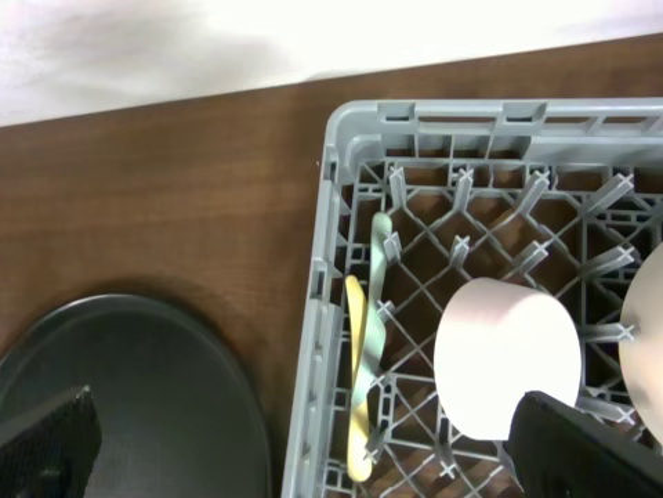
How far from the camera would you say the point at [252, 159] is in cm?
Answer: Close to 50.4 centimeters.
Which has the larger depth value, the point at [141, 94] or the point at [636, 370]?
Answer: My answer is the point at [141, 94].
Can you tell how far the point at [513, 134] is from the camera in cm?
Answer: Close to 38.6 centimeters.
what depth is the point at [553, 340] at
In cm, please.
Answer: Approximately 31.8 centimeters.
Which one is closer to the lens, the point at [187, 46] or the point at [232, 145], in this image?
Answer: The point at [187, 46] is nearer the lens.
